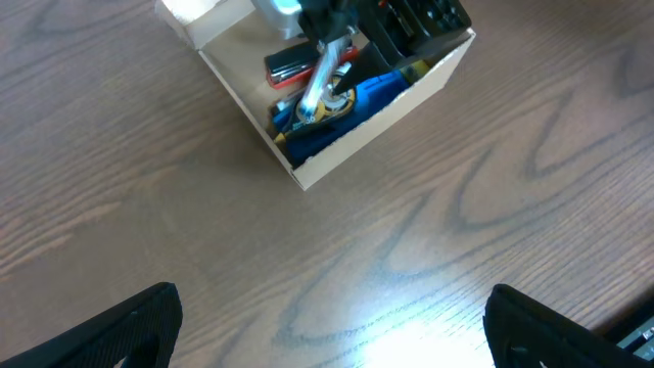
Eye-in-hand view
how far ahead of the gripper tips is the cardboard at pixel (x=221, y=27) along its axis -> 36.4 cm
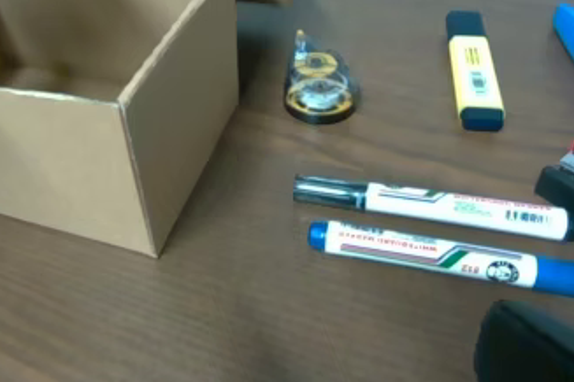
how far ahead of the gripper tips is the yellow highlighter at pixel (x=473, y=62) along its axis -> 28.4 cm
